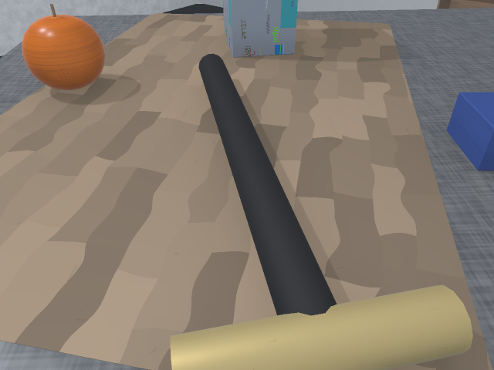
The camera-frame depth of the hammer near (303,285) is 0.161 meters.
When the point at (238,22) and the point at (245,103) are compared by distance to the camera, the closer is the point at (245,103).
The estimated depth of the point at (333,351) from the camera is 0.141 meters.
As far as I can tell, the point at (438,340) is 0.147 meters from the camera.
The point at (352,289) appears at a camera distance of 0.191 meters.
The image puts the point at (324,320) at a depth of 0.147 meters.
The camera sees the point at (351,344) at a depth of 0.142 meters.
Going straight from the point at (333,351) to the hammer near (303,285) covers 0.028 meters.
